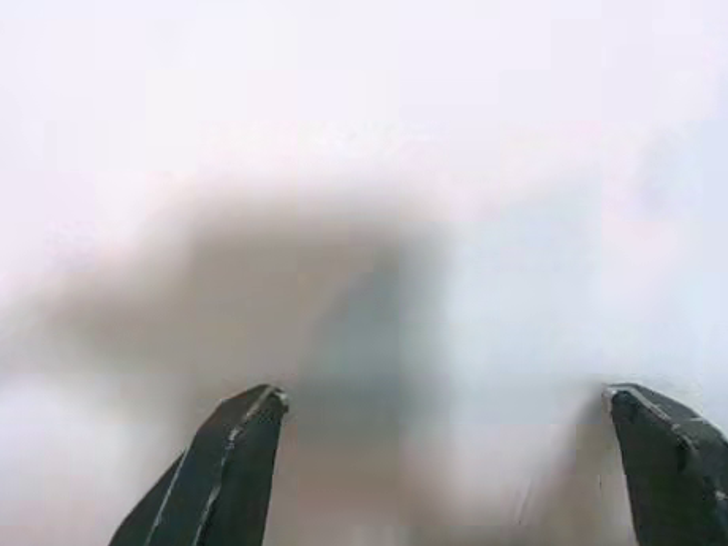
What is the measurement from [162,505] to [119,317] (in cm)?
4.3

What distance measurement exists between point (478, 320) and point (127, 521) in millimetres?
60

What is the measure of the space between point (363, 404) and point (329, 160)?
42mm

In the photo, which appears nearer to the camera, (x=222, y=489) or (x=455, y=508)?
(x=222, y=489)

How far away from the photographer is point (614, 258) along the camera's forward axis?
0.349 ft

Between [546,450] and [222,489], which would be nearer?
[222,489]

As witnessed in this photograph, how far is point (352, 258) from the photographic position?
107 millimetres

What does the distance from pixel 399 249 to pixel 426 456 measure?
1.47 inches

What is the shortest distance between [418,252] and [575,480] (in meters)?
0.049

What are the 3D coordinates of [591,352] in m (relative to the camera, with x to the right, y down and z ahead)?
(0.038, 0.013, 0.106)

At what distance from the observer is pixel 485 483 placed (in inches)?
4.50

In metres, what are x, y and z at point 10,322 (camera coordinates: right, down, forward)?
(-0.062, 0.009, 0.115)

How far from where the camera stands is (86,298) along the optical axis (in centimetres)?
11.3

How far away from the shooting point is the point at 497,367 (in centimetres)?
10.8

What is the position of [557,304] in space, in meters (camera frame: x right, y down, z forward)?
(0.032, 0.005, 0.106)

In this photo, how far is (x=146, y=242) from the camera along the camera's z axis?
114 mm

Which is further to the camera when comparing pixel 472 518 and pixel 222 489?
pixel 472 518

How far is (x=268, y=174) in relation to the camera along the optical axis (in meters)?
0.110

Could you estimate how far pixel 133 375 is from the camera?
0.108m

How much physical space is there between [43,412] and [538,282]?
0.086 metres

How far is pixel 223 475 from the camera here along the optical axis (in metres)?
0.080
